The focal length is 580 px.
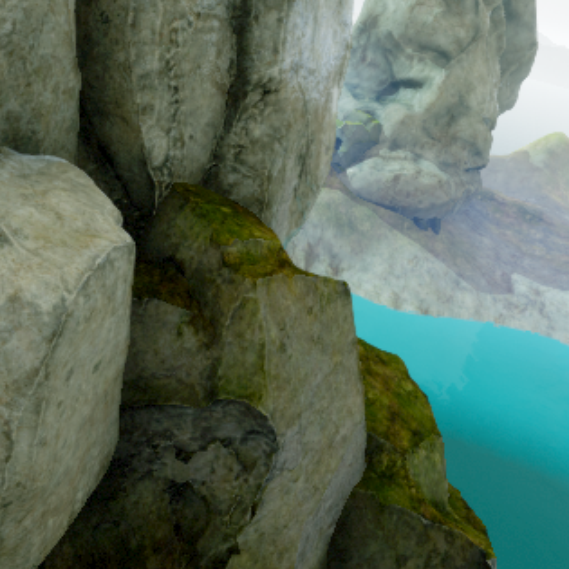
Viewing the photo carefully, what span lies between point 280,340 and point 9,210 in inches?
212

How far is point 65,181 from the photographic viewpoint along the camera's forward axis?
7895 millimetres

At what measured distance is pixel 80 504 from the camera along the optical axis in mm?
8881

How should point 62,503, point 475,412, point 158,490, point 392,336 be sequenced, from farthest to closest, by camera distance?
1. point 392,336
2. point 475,412
3. point 158,490
4. point 62,503

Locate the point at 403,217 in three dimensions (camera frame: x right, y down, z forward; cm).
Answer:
(1025, -607, 5147)

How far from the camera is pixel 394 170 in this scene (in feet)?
166

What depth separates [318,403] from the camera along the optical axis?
1143 centimetres

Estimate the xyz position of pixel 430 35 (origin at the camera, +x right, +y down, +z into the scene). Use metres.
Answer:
(13.51, -23.39, 53.28)

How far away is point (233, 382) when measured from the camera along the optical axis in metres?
10.0

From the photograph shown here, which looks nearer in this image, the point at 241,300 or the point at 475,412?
the point at 241,300

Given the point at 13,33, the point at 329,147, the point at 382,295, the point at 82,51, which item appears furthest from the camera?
the point at 382,295

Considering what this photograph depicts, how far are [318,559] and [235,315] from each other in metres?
5.86

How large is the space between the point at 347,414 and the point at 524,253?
47985 mm

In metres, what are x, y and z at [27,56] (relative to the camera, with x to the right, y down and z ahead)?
(-3.64, -3.23, 7.61)

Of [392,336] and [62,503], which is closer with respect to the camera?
[62,503]

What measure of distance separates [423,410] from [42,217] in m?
11.8

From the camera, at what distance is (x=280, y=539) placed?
36.7 ft

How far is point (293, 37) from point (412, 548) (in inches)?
437

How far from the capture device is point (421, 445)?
1467 centimetres

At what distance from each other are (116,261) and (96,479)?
3988mm

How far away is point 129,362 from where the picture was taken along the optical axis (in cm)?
977

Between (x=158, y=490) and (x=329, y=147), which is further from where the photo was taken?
(x=329, y=147)

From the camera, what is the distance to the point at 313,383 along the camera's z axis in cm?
1121
